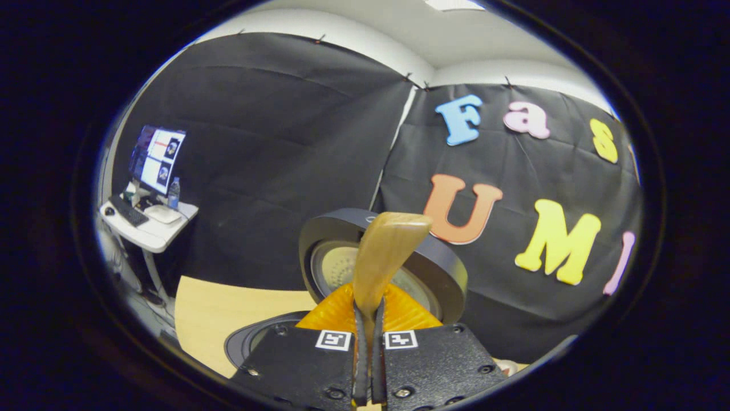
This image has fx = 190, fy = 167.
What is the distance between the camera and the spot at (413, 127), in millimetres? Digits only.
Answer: 856
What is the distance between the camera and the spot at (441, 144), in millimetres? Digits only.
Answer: 763
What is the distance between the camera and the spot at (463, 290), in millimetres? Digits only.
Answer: 110
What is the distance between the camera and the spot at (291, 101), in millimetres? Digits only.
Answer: 821
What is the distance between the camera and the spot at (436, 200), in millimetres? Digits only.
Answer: 734
